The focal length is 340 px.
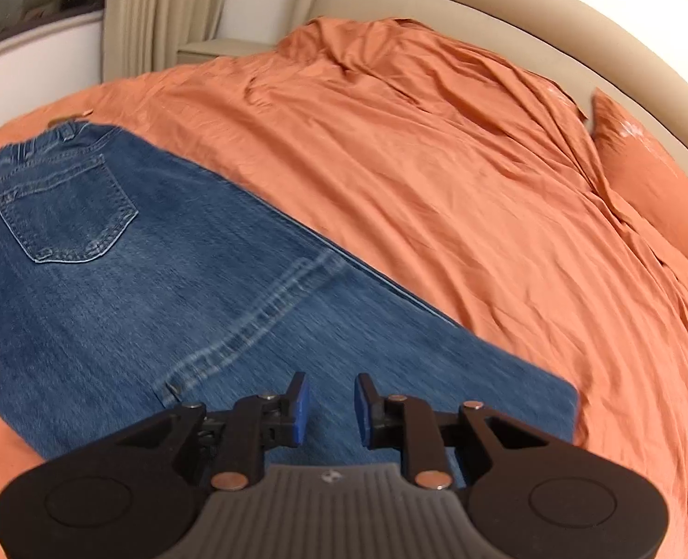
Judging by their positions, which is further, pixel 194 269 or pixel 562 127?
pixel 562 127

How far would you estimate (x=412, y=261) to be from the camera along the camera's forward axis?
1.068 feet

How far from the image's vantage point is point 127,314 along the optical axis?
21.4 cm

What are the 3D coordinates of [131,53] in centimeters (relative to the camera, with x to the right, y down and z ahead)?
(-79.9, -88.5, 92.3)

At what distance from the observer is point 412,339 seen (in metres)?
0.265

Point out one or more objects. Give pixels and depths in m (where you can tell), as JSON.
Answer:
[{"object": "beige headboard", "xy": [568, 41]}, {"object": "orange pillow", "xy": [647, 171]}, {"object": "orange bedsheet", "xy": [429, 171], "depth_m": 0.485}]

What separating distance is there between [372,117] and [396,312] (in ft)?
1.396

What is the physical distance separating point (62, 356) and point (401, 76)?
86.0cm

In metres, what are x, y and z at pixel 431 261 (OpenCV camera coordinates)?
(0.086, -0.018, 0.332)

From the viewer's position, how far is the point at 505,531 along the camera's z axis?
39 mm

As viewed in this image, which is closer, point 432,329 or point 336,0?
point 432,329

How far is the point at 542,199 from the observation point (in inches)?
21.58

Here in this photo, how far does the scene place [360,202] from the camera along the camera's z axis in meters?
0.362

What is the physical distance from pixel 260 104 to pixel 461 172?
351 mm

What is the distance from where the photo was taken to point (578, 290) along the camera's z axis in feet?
1.244

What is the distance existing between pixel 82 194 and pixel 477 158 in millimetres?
608

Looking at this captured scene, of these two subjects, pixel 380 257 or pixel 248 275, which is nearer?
pixel 248 275

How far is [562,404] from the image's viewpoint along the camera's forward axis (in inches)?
8.97
